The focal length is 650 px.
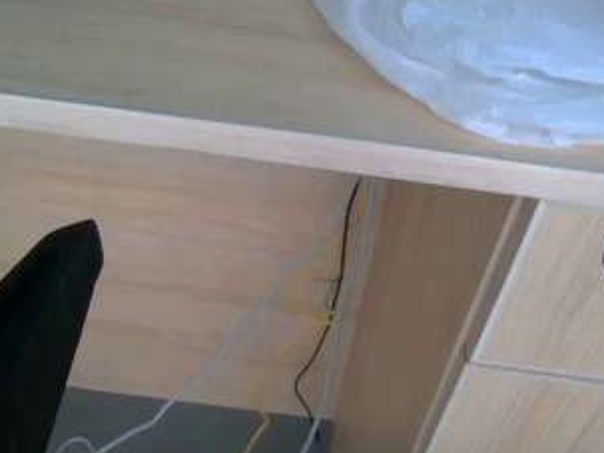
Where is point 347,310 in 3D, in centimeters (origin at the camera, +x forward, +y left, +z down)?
(98.5, -7.1, 12.7)

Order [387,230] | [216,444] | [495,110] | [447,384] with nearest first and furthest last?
[495,110], [447,384], [387,230], [216,444]

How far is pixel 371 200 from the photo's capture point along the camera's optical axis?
86.5 centimetres

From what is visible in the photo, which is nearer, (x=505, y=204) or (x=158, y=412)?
(x=505, y=204)

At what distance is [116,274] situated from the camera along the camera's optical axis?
3.389 feet

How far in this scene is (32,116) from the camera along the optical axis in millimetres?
288

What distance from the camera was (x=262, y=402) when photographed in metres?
1.20

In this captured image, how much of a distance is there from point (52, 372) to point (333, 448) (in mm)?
1017

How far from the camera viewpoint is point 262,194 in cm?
90.3

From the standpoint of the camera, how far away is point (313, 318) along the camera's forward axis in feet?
3.40

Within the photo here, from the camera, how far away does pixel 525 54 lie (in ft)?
0.96

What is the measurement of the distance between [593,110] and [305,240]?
0.67 meters

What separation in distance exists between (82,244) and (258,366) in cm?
104.3

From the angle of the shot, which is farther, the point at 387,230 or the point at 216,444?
the point at 216,444

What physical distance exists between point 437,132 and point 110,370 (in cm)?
104.1

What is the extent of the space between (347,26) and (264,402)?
3.190ft

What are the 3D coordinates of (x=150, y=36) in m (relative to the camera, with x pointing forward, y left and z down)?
(0.347, 0.078, -0.098)

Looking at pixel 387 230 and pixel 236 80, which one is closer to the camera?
pixel 236 80

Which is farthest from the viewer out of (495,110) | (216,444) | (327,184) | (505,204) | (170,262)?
(216,444)

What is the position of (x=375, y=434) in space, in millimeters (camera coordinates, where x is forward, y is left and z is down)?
(672, -78, 216)

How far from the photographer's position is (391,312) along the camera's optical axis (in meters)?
0.68

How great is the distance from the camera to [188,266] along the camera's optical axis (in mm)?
1005

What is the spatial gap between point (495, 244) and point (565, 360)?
0.262 ft
